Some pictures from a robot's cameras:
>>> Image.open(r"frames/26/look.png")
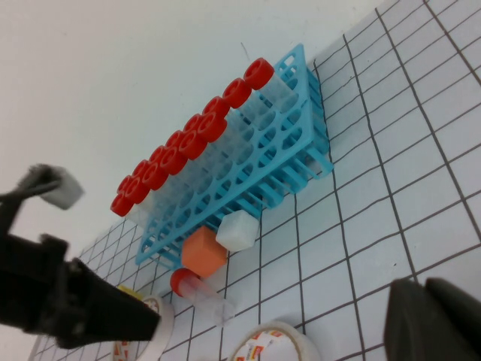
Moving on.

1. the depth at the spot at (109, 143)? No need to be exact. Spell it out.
seventy centimetres
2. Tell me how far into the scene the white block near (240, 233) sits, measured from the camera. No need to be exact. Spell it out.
forty-three centimetres
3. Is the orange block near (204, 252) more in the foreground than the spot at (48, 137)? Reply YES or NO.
YES
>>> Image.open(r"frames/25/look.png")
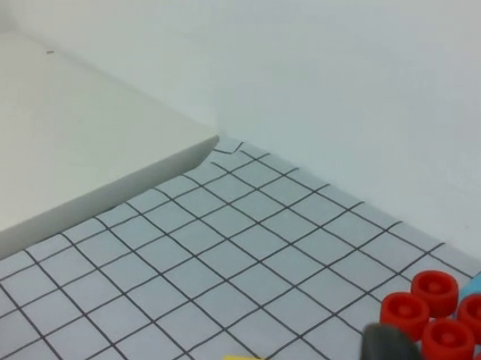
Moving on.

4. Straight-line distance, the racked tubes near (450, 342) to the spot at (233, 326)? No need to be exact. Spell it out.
twenty centimetres
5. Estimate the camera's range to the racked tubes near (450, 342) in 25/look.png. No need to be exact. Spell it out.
forty centimetres
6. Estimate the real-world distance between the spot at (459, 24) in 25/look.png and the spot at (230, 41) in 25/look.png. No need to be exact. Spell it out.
twenty-seven centimetres
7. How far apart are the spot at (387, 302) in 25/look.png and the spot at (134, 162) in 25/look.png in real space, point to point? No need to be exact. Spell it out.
forty-two centimetres
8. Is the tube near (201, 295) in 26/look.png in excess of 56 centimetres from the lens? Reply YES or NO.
NO
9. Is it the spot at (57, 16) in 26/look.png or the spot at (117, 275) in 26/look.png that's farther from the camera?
the spot at (117, 275) in 26/look.png
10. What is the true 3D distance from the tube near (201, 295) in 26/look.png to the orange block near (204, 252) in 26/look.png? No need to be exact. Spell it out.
four centimetres
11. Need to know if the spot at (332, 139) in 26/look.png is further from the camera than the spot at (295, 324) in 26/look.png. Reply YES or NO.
YES
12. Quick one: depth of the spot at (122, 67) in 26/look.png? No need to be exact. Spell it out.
sixty-one centimetres
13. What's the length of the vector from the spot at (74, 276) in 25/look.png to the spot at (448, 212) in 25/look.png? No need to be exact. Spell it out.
thirty-three centimetres
